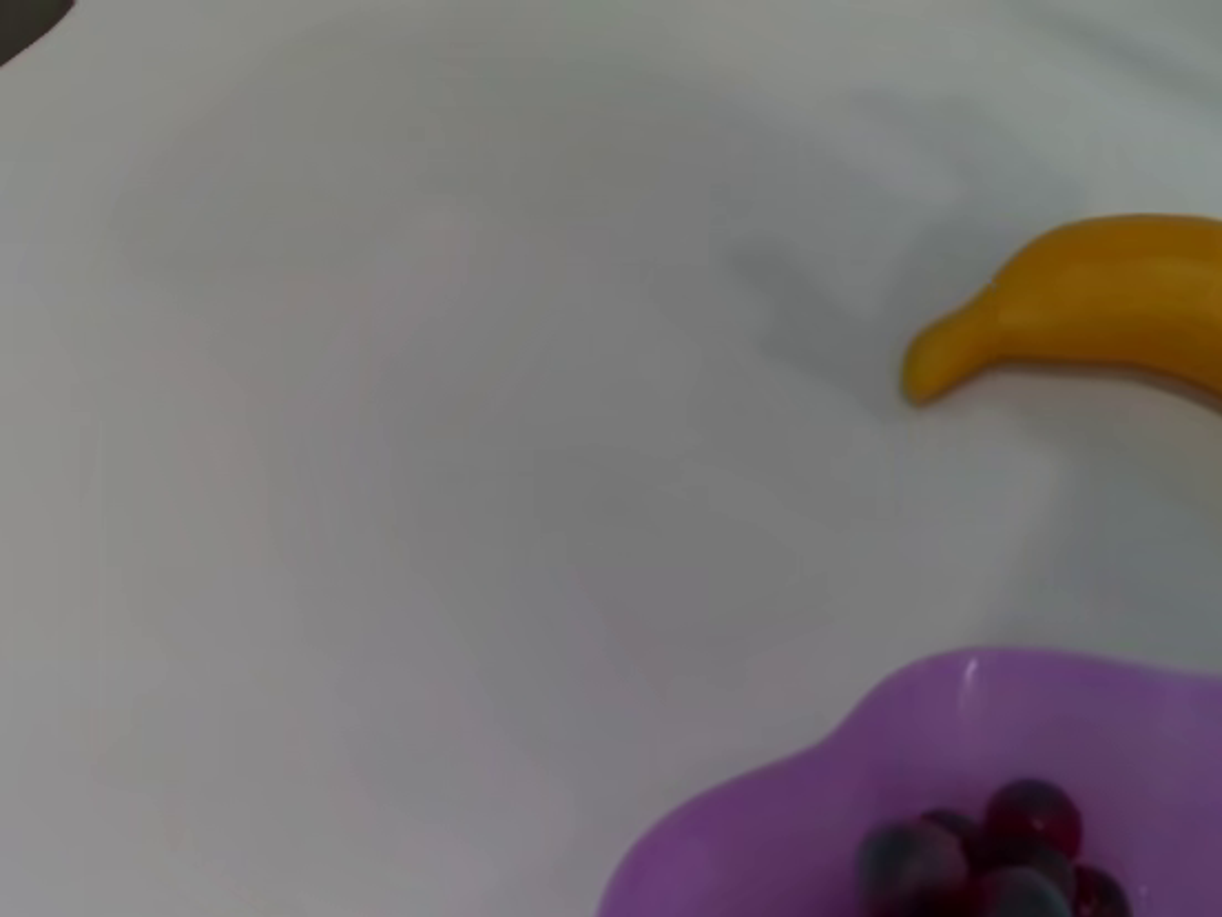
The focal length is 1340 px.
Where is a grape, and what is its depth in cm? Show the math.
Pixel: (1030, 807)
Endpoints: (989, 799), (1080, 827)
Size in pixels = sqrt((1080 - 989)**2 + (827 - 799)**2) = 95 px
True size ~ 1.7 cm
Depth = focal length * true size / size in pixels = 1340 * 1.7 / 95 = 24.0 cm
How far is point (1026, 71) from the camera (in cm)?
40.9
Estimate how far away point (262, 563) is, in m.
0.323
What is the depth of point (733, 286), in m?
0.367
